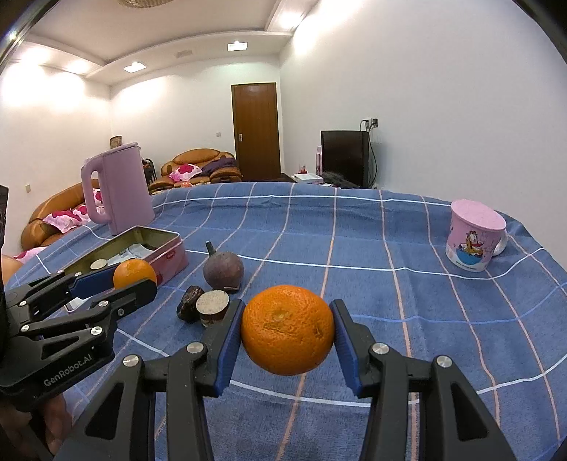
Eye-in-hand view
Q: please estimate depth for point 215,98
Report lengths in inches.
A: Depth: 144 in.
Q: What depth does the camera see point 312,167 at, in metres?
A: 2.98 m or so.
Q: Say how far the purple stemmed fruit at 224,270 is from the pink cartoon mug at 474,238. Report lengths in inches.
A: 13 in
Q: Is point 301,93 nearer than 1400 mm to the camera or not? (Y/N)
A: N
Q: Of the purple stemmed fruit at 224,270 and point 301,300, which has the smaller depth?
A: It's point 301,300.
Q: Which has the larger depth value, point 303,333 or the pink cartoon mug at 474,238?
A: The pink cartoon mug at 474,238 is further.
